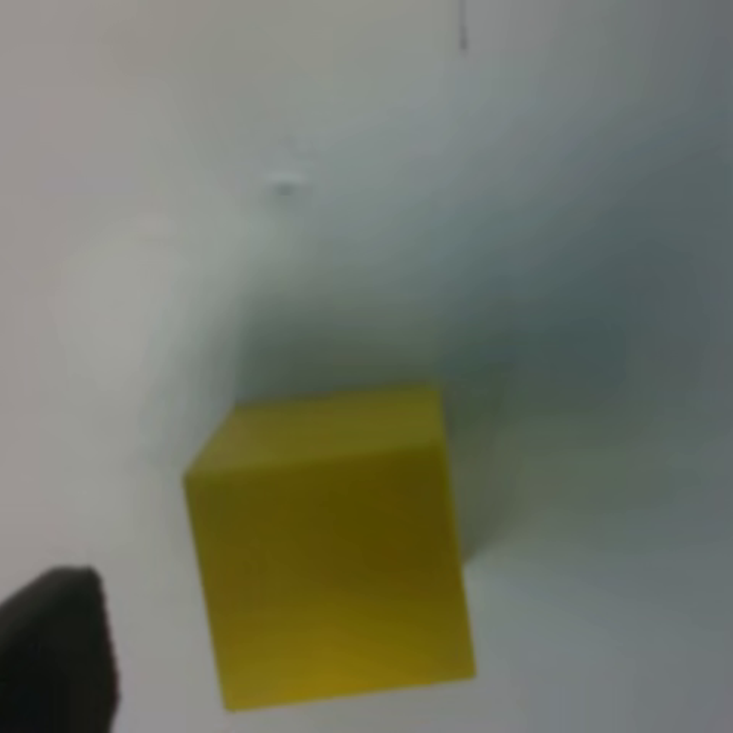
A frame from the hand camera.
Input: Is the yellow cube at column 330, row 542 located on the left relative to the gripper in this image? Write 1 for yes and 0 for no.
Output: 1
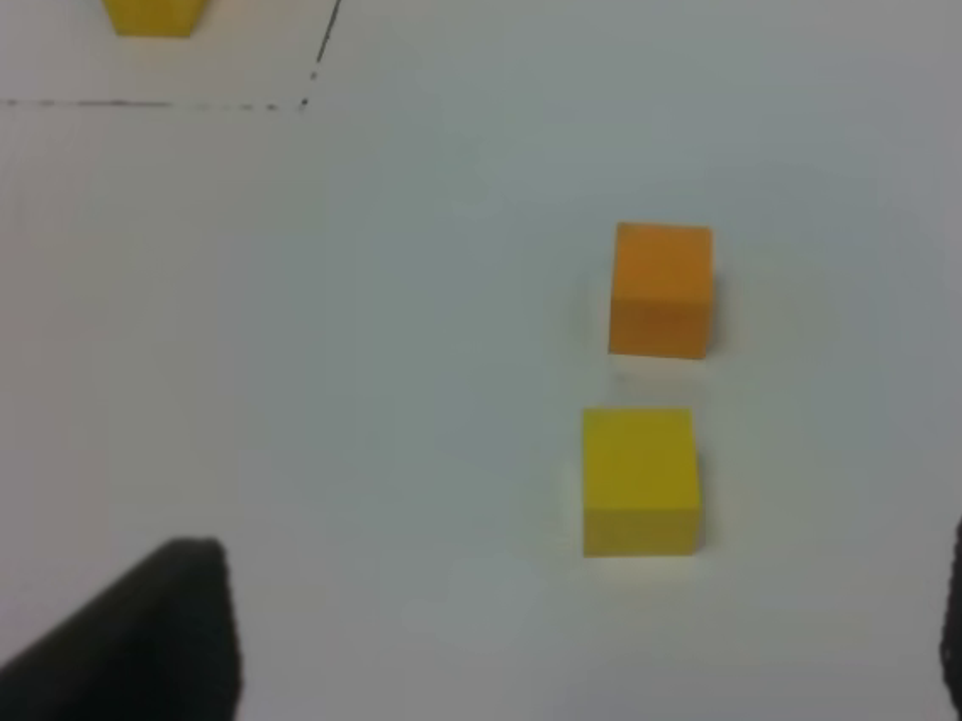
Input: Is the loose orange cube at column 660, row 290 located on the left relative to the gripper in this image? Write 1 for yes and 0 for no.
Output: 0
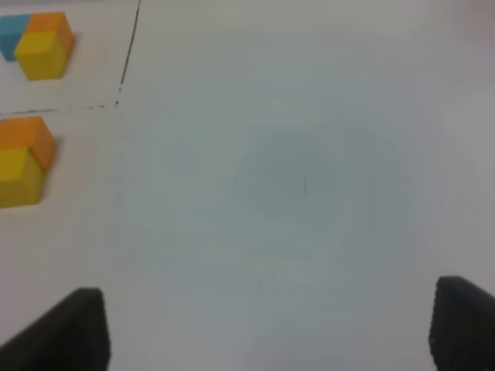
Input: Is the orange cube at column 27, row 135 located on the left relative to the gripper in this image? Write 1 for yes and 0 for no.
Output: 1
